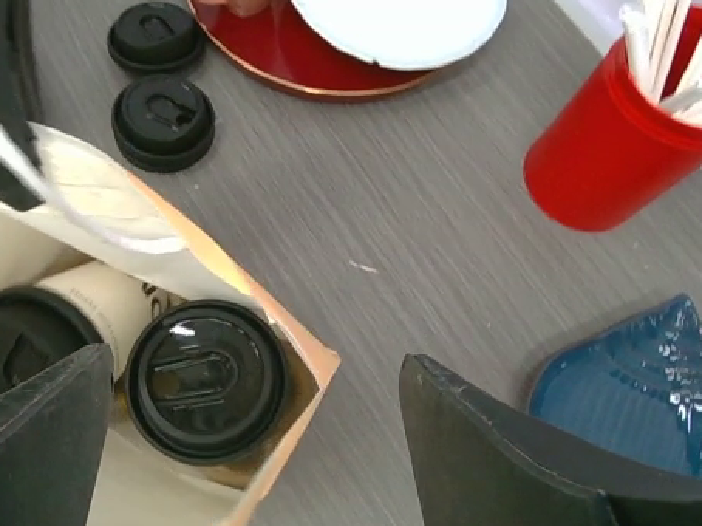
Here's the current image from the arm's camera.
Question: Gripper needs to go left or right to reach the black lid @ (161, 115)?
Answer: My answer: left.

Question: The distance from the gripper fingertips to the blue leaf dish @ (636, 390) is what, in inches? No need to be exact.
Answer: 17 in away.

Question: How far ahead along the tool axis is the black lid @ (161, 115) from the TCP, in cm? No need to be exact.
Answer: 36 cm ahead.

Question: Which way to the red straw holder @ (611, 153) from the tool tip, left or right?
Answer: Easy: right.

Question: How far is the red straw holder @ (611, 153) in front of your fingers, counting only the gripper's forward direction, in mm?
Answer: Estimated 279 mm.

